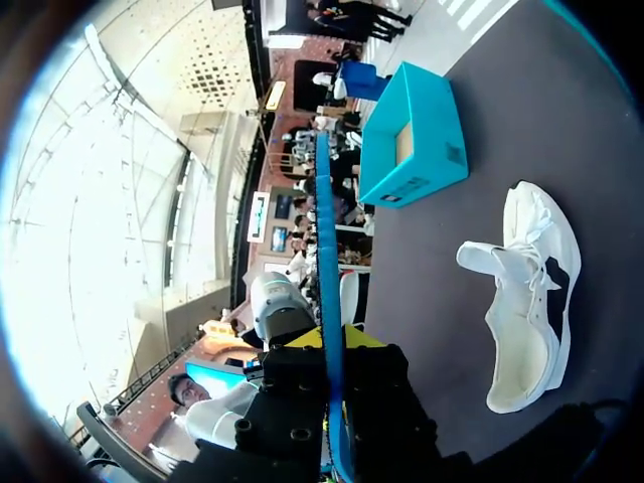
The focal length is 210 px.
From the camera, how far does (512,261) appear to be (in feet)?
0.44

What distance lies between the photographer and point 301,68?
4736mm

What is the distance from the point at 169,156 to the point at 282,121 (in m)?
3.85

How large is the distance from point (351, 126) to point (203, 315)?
675.1 cm

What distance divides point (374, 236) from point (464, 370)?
0.68 m

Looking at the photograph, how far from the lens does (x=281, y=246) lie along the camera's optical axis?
6.71m

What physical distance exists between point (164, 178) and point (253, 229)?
339.0cm

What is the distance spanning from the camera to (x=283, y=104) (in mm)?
5788

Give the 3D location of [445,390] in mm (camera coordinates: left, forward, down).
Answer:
(-235, 334, 308)

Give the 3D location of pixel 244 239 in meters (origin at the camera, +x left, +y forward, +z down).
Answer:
(3.080, 6.630, -0.251)

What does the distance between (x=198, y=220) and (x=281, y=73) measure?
537.7cm

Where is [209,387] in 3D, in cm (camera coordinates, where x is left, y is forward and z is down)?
(87.0, 102.7, 96.8)

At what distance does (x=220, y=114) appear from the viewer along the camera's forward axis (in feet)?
15.63

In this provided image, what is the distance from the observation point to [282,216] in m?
6.65

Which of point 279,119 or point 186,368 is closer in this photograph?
point 186,368

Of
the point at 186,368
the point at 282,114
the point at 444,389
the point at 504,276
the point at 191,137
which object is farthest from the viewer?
the point at 282,114

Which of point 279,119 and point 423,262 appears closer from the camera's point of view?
point 423,262

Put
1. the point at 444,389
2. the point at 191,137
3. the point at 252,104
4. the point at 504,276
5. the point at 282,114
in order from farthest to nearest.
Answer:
the point at 282,114 → the point at 252,104 → the point at 191,137 → the point at 444,389 → the point at 504,276

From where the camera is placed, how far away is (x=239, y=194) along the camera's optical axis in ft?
21.43

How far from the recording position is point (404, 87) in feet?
1.44

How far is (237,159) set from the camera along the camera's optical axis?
6.14 meters

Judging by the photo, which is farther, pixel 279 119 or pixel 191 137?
pixel 279 119

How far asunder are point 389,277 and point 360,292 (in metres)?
0.83
